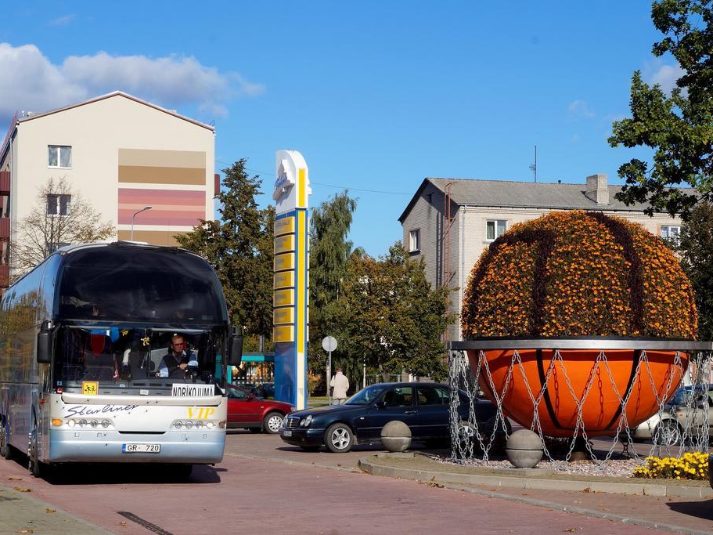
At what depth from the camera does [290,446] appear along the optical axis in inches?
970

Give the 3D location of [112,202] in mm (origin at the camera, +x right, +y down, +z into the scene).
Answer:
(-16251, -4323, 71818)

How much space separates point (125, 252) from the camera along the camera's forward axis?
1617 centimetres

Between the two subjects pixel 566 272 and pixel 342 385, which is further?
pixel 342 385

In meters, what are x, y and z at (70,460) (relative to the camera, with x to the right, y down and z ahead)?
(-3.99, 2.69, 15.06)

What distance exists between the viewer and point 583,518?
38.1 feet

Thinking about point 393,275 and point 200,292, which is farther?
point 393,275

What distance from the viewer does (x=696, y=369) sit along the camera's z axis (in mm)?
17321

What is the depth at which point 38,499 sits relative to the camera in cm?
1313

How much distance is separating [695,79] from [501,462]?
10.4 metres

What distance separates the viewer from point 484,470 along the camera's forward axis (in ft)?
52.5

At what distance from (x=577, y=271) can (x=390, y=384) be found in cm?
803

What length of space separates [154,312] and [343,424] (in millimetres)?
7690

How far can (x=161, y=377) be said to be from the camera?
1544cm

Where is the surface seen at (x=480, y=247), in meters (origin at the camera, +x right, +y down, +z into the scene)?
(6.79, -1.12, 59.61)

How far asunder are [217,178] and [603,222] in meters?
60.0

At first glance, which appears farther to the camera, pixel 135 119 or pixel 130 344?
pixel 135 119

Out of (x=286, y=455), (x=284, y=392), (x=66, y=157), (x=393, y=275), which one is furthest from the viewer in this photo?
(x=66, y=157)

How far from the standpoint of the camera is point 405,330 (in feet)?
159

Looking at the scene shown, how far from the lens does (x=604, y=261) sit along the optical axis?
52.6 feet

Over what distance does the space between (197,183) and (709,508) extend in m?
62.9

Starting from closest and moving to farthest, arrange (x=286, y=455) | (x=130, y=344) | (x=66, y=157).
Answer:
(x=130, y=344) → (x=286, y=455) → (x=66, y=157)

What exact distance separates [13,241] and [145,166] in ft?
37.4
